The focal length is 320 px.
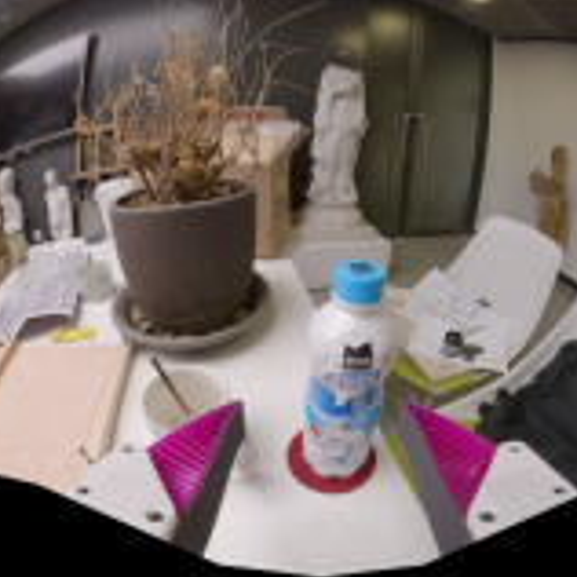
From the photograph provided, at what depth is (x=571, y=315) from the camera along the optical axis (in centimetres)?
56.7

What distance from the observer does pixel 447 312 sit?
3.340ft

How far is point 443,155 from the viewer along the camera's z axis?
116.83 inches

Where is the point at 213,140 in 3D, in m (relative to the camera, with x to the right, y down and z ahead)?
(-0.111, -0.208, 0.410)

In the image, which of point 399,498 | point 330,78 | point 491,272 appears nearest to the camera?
point 399,498

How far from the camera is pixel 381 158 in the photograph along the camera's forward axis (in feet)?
9.346

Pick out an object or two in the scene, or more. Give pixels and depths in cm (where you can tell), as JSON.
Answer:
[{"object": "red coaster", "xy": [330, 483], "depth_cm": 26.1}, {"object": "white table", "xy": [261, 520], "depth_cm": 22.8}, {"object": "dark pot", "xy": [184, 246], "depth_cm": 37.9}, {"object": "white statue", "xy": [337, 136], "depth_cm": 191.0}, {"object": "capped water bottle", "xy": [348, 381]}, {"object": "dried brown plant", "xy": [177, 107]}]

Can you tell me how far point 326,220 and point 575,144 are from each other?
2.671 metres

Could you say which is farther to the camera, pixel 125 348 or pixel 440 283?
pixel 440 283

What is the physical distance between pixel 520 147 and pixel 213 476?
12.997 ft

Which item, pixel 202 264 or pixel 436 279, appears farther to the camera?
pixel 436 279

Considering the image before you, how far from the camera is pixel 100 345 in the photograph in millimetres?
434

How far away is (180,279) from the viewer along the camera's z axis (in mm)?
399

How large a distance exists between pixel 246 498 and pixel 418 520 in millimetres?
161

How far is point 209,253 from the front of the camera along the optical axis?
39.9 cm

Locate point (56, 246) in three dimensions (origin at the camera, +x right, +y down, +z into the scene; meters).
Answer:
(-0.787, -0.136, 0.846)

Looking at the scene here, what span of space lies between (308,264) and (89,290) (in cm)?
167.5

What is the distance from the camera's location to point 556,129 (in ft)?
6.613
